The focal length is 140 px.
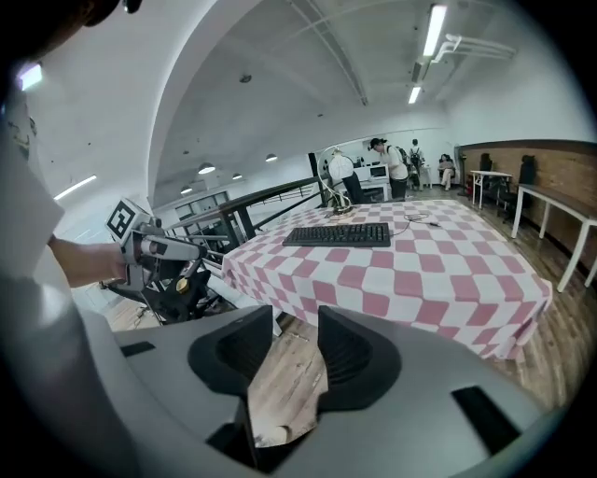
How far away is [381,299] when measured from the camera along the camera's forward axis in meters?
0.299

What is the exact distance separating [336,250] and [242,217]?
785 millimetres

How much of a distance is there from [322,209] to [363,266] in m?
0.818

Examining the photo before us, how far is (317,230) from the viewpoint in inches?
25.48

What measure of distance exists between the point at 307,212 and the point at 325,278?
2.823 feet

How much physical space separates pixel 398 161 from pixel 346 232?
8.098 feet

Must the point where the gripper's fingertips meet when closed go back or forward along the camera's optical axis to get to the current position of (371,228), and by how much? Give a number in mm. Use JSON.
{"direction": "forward", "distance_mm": 404}

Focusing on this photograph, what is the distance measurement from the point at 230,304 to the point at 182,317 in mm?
651

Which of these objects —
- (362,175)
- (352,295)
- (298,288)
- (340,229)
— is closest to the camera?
(352,295)

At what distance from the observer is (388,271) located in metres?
0.335

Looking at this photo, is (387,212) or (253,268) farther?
(387,212)

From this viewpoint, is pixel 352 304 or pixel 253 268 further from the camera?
pixel 253 268

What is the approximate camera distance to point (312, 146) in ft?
20.838

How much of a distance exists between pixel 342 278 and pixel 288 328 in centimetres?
98.2

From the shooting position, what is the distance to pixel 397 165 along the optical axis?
77.51 inches

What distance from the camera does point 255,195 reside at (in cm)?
108.4

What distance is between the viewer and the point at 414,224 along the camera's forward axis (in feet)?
1.671

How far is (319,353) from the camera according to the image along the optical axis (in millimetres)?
821

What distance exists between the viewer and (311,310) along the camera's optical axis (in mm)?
494

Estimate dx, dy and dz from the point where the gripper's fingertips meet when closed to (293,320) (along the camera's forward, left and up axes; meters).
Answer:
(1.034, 0.005, -0.675)

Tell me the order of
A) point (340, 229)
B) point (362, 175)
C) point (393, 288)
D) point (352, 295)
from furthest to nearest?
point (362, 175) > point (340, 229) > point (352, 295) > point (393, 288)

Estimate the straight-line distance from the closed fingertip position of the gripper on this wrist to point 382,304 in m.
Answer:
0.323

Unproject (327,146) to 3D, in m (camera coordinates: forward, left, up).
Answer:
(6.080, -1.614, 4.488)

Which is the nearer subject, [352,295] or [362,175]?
[352,295]

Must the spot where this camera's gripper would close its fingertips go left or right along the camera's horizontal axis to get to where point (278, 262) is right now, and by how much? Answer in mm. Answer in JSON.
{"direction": "left", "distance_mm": 56}

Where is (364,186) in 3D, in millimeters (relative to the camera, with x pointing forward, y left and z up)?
(2015, -1092, 816)

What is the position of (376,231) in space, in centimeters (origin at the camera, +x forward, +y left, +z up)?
(48.5, -30.5, 2.3)
